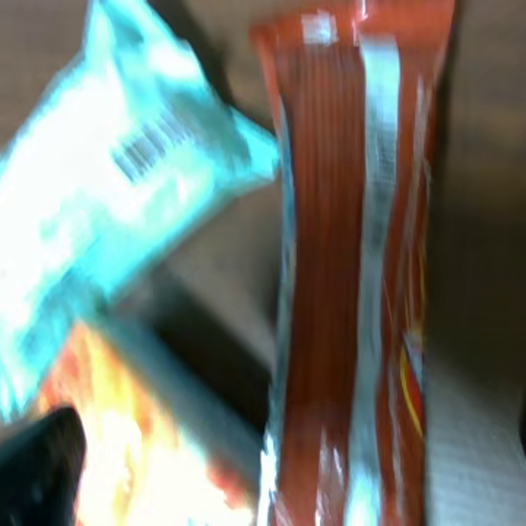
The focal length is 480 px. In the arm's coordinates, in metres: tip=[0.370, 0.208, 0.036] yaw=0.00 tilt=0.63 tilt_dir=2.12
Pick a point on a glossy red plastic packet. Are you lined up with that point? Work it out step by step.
Glossy red plastic packet: pixel (367, 37)
Where the gripper would land if lowered straight down: (345, 397)
Gap right in the picture ≈ 0.012 m
Gap up in the picture ≈ 0.097 m
Picture right, in the arm's axes = (cos(yaw), sin(yaw)) = (cos(0.00), sin(0.00)) = (1.000, 0.000)
Picture up, in the arm's axes = (-sin(yaw), cos(yaw)) = (0.000, 1.000)
Move = gap right × picture right + gap up × picture up = 0.012 × (1.000, 0.000) + 0.097 × (0.000, 1.000) = (0.012, 0.097) m
New position = tip + move = (0.370, 0.208) + (0.012, 0.097) = (0.382, 0.305) m
Length of the move = √(0.012² + 0.097²) = 0.098 m
Lined up (within 0.02 m)? 0.098 ≥ 0.02, so no
